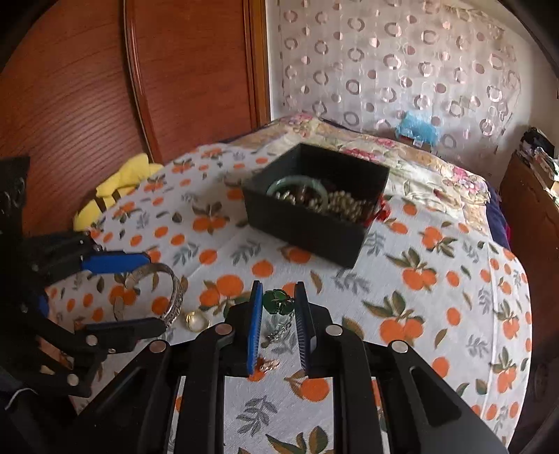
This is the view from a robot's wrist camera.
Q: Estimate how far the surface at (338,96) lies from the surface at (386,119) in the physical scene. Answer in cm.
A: 49.4
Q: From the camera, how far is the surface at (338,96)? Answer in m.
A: 1.657
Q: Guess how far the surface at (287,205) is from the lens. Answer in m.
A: 0.192
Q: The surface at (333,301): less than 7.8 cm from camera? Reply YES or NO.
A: NO
